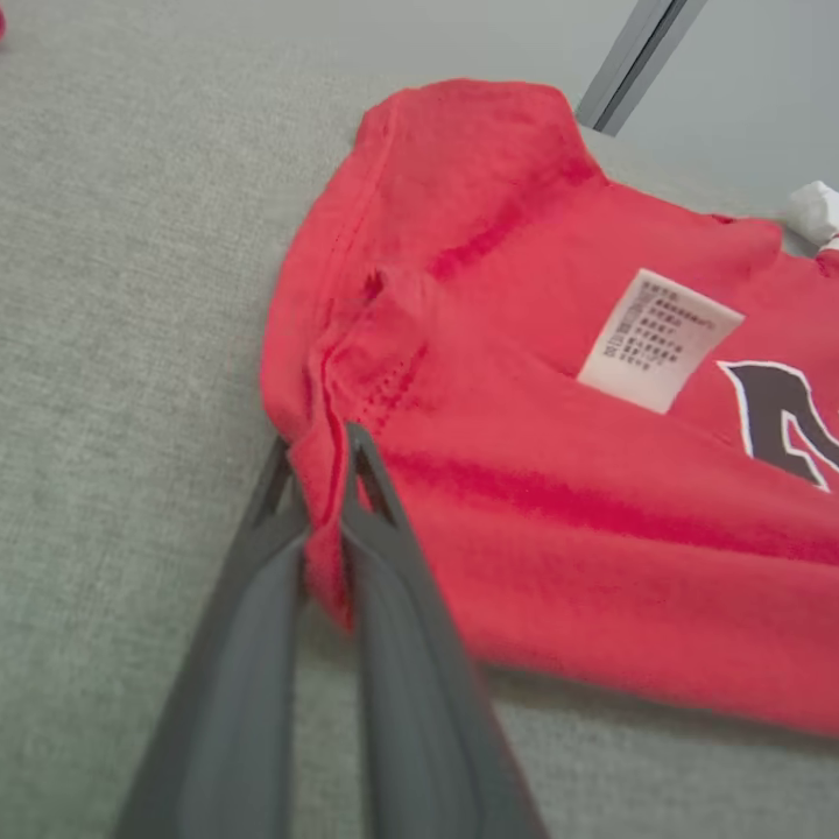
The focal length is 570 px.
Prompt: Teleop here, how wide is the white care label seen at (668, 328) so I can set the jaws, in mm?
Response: about 27 mm

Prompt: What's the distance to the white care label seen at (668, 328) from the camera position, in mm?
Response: about 144 mm

